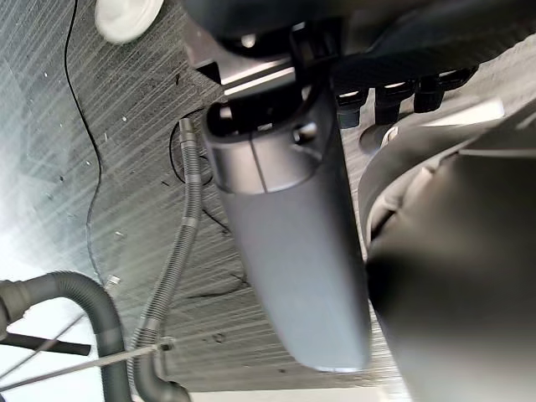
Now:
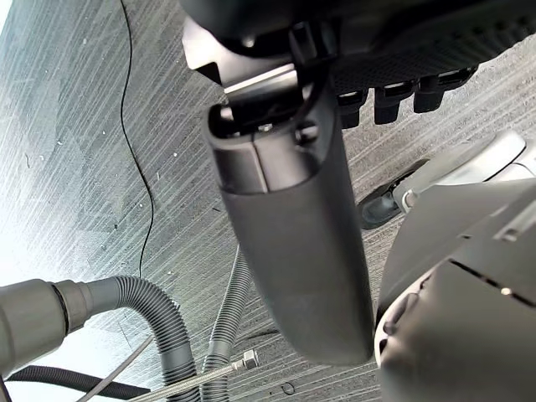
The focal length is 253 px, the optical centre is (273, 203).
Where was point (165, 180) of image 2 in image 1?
[113, 143]
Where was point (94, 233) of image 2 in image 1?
[38, 180]
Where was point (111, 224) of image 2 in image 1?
[57, 174]
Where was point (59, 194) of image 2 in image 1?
[0, 135]
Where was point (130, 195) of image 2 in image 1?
[76, 150]
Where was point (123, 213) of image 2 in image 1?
[69, 167]
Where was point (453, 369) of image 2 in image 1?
on the gripper
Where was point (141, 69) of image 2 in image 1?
[90, 9]
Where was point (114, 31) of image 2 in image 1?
out of view
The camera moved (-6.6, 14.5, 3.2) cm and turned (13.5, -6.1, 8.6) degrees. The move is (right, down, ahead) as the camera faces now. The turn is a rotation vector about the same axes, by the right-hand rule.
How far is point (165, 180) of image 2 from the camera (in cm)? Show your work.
In image 1: (113, 143)
Lens distortion: small
Without the rotation = (113, 143) rotated by (-13.5, 6.1, -8.6) degrees = (148, 226)
Disparity in y = 226 - 180 = 46 px
Pixels from centre = 226 - 203 = 23 px
Depth = (focal length × move down - pixels from centre × move ahead) / disparity = (253 × 14.5 - 23 × 3.2) / 46 = (3668.5 - 73.6) / 46 = 3594.9 / 46 = 78.2 cm
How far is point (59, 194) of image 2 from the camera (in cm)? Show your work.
In image 1: (0, 135)
Lens distortion: too large to triangulate
Depth ≈ 90.1 cm
